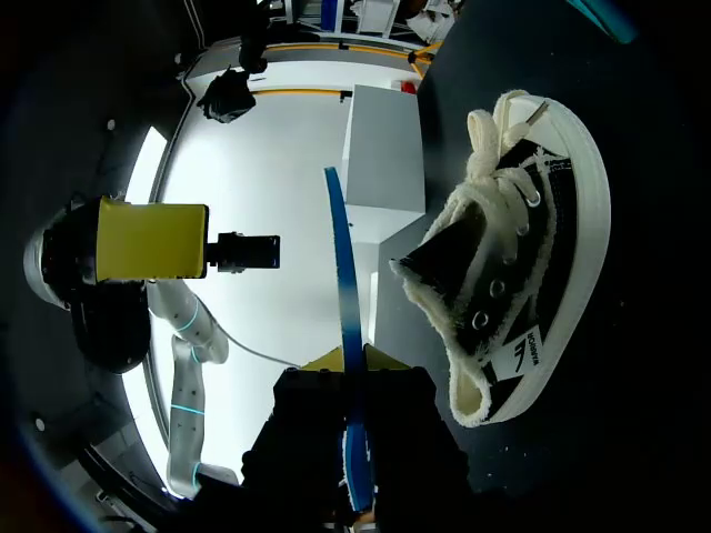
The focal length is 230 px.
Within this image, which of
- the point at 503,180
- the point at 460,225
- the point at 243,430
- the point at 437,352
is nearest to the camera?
the point at 503,180

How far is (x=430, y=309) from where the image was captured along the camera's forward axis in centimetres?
11.1

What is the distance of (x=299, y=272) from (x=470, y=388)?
1511mm

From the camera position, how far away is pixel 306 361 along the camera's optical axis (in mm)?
1538

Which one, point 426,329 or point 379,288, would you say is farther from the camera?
point 379,288

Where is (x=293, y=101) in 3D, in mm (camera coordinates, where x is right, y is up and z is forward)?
(-545, 1413, 1637)

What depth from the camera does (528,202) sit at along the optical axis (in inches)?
3.77

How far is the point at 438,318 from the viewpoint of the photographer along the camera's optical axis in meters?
0.108

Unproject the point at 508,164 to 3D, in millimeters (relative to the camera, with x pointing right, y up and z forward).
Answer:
(88, 58, 107)

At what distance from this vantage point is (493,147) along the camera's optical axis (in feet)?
0.352

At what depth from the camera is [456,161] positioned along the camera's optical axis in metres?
0.283

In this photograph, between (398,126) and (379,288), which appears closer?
(398,126)

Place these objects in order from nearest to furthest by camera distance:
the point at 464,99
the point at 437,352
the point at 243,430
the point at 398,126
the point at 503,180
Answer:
1. the point at 503,180
2. the point at 464,99
3. the point at 437,352
4. the point at 398,126
5. the point at 243,430

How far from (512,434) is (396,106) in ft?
1.817

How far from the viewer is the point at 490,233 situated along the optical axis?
0.103 m

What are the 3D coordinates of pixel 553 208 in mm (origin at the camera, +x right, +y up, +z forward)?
(104, 29, 88)

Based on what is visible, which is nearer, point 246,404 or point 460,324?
point 460,324

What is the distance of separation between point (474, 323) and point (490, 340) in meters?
0.015

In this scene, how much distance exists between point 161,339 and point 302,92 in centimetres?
217.0

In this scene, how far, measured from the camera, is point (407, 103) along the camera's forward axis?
1.337ft

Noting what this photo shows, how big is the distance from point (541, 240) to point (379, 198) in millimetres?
312

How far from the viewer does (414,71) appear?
61.32 inches

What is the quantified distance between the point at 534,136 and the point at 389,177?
1.023 ft
